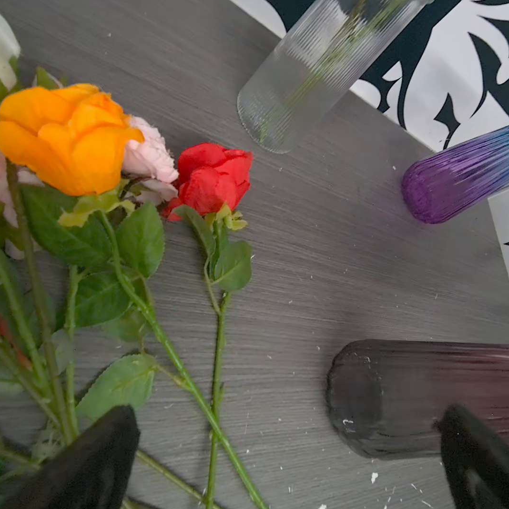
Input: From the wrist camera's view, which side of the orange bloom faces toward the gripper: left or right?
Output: right
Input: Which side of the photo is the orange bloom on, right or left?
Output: left
